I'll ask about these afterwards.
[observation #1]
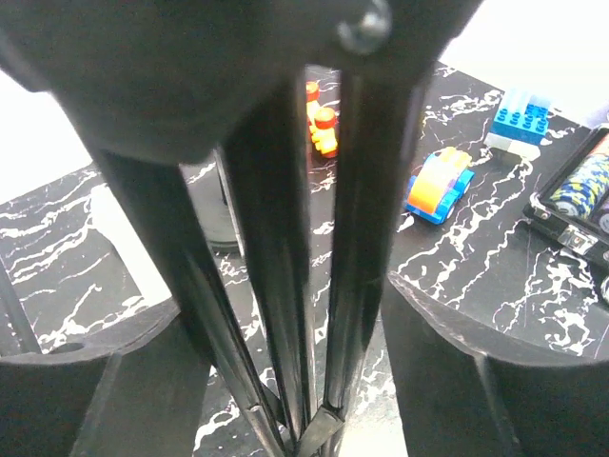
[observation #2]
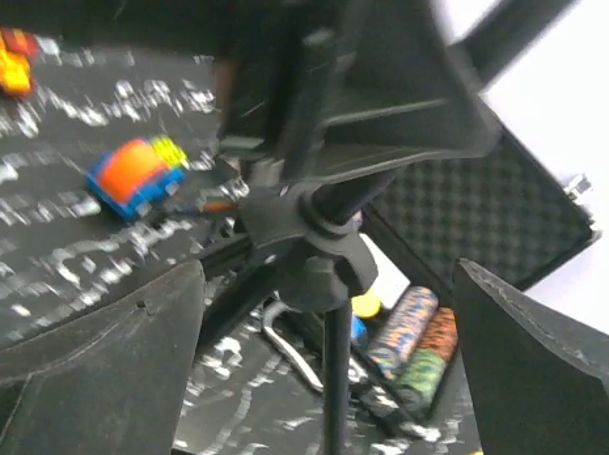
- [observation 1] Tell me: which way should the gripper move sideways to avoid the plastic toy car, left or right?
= left
